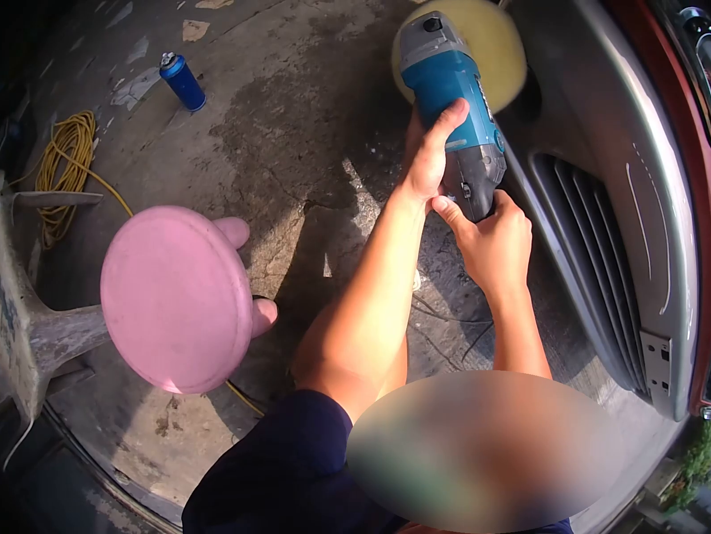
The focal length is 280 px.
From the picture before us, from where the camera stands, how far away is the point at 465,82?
0.768ft

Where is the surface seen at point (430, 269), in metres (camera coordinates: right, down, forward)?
(0.193, 0.007, 0.687)

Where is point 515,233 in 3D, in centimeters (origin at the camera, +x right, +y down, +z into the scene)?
(16.9, -3.7, 25.3)

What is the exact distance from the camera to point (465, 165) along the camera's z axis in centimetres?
26.7

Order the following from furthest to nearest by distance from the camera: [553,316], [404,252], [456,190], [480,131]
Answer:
1. [553,316]
2. [404,252]
3. [456,190]
4. [480,131]

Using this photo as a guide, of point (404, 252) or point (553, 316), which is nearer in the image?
point (404, 252)

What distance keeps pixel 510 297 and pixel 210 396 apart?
0.76m

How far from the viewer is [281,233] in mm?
625

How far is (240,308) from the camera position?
34.8 cm

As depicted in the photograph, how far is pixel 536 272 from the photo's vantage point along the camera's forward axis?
2.720ft

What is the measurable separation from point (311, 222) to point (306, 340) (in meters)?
0.29

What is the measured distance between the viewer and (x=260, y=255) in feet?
2.03

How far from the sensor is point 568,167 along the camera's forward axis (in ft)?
1.06

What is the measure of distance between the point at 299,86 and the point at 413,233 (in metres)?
0.56

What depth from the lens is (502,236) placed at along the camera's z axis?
255 millimetres

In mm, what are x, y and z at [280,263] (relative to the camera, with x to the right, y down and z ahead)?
(-177, -9, 629)

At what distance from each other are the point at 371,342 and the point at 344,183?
440 mm

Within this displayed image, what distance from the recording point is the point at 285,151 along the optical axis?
24.07 inches

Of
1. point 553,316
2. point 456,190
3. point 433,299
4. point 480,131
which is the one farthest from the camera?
point 553,316

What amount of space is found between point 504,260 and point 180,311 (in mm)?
421

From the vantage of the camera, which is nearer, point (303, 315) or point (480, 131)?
point (480, 131)

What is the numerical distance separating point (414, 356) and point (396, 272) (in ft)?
1.67
